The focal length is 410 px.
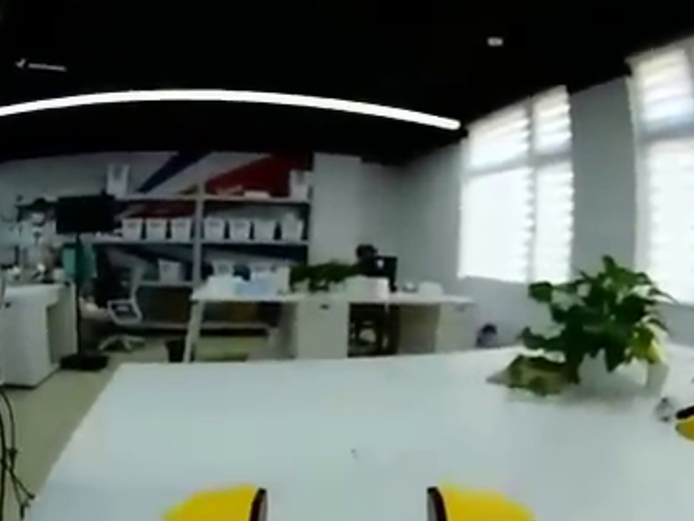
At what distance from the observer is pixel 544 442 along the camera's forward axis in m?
0.65

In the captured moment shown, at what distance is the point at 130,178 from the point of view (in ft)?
17.70

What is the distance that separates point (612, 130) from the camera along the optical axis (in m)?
2.53

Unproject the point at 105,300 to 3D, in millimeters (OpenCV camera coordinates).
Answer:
(-3011, 416, 4425)

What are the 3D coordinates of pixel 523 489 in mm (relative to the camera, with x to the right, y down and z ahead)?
(262, 326, 487)

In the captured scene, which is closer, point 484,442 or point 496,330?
point 484,442

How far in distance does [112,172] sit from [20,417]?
4.15 m

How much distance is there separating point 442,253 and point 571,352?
4.40 metres

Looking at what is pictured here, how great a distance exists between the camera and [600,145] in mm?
2652

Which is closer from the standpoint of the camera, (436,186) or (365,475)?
(365,475)

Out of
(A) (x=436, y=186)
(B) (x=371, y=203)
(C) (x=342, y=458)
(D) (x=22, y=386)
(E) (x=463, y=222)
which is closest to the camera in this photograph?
(C) (x=342, y=458)

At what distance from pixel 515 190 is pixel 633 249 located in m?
1.72

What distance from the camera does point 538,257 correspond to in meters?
3.52

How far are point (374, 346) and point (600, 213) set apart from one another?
2.73 m

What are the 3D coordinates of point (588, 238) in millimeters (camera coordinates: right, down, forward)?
(1879, -221, 2782)

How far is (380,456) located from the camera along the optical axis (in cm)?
61.2

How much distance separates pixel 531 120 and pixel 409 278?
3089 mm

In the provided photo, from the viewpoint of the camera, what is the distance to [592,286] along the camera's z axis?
97.9cm

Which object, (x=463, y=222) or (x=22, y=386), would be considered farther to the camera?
(x=463, y=222)

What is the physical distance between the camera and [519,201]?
3.85m

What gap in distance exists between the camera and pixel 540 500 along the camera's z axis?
45.2 cm

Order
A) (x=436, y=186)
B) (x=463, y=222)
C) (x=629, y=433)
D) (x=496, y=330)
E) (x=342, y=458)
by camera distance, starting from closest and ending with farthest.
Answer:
(x=342, y=458)
(x=629, y=433)
(x=496, y=330)
(x=463, y=222)
(x=436, y=186)

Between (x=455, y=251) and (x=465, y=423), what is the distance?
433.0 cm
